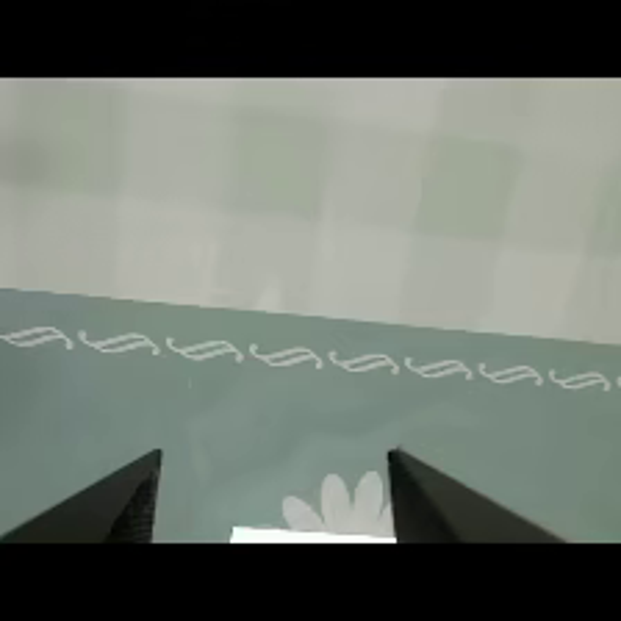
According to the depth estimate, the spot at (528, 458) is 310 mm from the camera.
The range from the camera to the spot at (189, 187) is 252 mm.
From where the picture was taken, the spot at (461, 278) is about 279 mm away.
